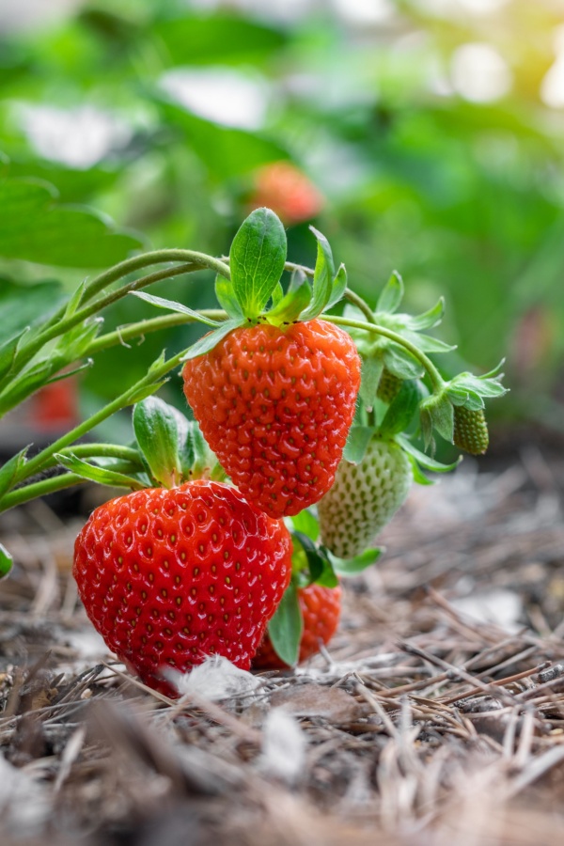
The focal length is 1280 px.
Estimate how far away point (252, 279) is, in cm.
21.5
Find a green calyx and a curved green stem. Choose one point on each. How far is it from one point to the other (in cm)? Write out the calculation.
Green calyx: at (263, 283), depth ≈ 21.5 cm
Curved green stem: at (101, 415), depth ≈ 22.4 cm
Offset in the image plane ≈ 3.6 cm
Depth offset = 22.4 - 21.5 = 0.9 cm
Distance = √(offset in the image plane² + depth offset²) = √(3.6² + 0.9²) = 3.7 cm
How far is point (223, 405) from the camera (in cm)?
21.6
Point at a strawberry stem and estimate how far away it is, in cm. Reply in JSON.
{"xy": [396, 339], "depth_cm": 22.6}
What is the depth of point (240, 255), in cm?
21.4
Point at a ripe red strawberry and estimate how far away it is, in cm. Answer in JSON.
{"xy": [180, 575], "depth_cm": 22.0}
